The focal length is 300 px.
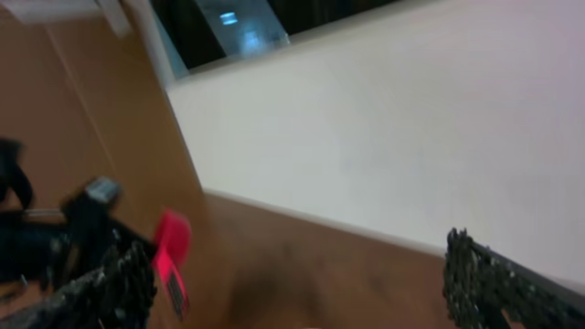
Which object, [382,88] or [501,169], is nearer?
[501,169]

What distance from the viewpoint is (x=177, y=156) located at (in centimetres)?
96.9

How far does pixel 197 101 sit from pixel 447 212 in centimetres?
67.8

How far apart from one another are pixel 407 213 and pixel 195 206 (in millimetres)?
664

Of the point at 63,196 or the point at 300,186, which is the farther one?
the point at 63,196

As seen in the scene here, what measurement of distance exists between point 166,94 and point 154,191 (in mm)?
307

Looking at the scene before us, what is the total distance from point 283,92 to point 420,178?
0.991 ft

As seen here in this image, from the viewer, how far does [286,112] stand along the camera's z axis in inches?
23.93

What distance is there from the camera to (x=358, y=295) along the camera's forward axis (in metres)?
0.440

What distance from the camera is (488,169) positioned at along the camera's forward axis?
38.8 centimetres

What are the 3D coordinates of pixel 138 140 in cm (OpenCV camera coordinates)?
(-45.1, -6.8, 88.2)

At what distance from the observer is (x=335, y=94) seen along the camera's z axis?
1.676 ft

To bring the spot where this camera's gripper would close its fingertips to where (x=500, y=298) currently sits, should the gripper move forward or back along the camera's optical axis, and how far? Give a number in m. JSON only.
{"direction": "back", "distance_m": 0.029}

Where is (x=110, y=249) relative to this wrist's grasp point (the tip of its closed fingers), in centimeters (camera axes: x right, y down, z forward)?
(-17.9, 5.1, 19.9)

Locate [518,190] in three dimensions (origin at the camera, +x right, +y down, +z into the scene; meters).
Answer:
(0.292, 0.035, 0.373)

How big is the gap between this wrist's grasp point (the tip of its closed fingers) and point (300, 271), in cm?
45.7

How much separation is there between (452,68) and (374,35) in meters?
0.118

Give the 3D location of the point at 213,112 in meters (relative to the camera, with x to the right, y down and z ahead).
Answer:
(-0.206, -0.135, 0.800)

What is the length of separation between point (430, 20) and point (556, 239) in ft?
1.039

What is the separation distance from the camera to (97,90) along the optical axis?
0.802 meters

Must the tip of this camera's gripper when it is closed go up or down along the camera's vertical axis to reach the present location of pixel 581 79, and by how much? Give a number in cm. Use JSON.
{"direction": "up", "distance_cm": 12.0}

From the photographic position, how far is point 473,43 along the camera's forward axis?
1.143 feet

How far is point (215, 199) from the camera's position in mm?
944

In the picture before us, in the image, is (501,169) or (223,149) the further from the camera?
(223,149)

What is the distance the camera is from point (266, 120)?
0.661 meters

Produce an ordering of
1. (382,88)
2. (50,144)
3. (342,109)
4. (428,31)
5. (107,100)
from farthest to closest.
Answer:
(107,100) → (50,144) → (342,109) → (382,88) → (428,31)

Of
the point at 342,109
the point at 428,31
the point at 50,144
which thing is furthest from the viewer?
the point at 50,144
